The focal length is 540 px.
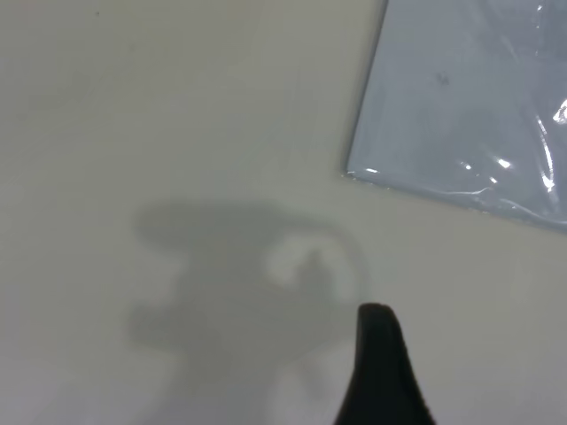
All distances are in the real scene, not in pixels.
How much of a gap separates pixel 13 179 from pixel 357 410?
34.4 cm

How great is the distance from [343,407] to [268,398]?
0.306 meters

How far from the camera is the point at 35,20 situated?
36.9 cm

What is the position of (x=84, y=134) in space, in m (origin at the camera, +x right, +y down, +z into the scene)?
(-0.139, -0.058, 0.371)

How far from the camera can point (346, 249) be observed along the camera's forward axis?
1.272 ft

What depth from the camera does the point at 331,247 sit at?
38.6cm

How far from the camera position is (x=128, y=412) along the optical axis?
365 mm

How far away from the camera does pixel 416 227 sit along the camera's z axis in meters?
0.394

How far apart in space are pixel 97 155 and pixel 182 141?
5.7 cm

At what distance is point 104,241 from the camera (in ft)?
1.212

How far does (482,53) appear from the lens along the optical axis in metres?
0.406

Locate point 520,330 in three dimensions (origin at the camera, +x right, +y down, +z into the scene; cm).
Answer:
(16.8, 8.1, 39.8)

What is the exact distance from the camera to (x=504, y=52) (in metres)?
0.409

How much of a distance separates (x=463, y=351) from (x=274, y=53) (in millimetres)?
254

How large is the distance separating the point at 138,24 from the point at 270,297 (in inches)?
8.28

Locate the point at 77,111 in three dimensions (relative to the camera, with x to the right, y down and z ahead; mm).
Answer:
(-143, -73, 371)

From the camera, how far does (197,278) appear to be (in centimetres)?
37.5

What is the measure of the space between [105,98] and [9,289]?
0.143m
